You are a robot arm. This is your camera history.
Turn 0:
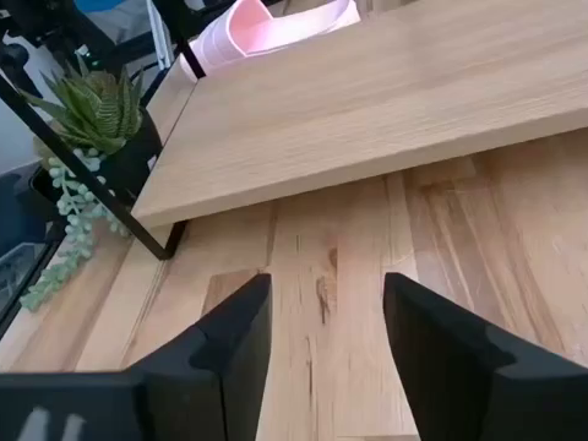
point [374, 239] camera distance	24.1 cm
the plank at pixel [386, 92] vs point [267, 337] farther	the plank at pixel [386, 92]
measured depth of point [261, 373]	8.9 cm
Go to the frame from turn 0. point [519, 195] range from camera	22.4 cm
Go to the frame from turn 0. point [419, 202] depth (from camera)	24.8 cm
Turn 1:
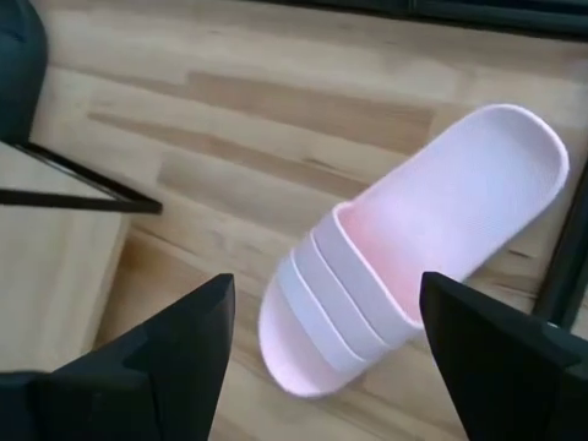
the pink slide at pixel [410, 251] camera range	27.5 cm
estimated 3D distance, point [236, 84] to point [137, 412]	34.4 cm
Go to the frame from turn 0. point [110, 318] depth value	27.9 cm
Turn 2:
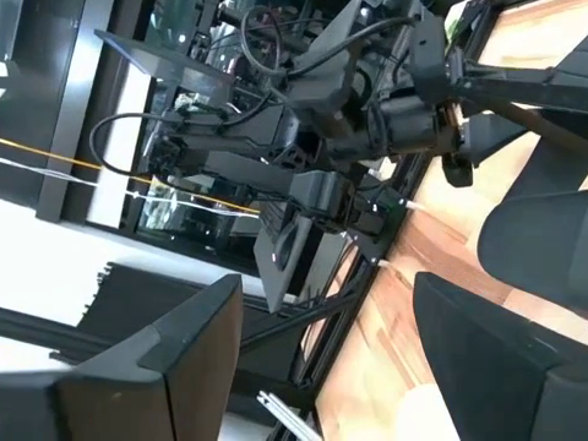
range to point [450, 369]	8.6 cm
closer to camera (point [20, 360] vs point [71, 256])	point [20, 360]
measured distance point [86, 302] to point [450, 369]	390.8 cm
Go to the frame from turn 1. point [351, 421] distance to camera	31.1 cm
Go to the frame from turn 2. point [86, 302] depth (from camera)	346.3 cm
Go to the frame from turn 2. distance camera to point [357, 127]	40.4 cm
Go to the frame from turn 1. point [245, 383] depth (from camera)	34.8 cm
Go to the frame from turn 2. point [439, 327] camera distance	9.0 cm
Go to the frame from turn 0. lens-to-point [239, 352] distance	6.8 cm
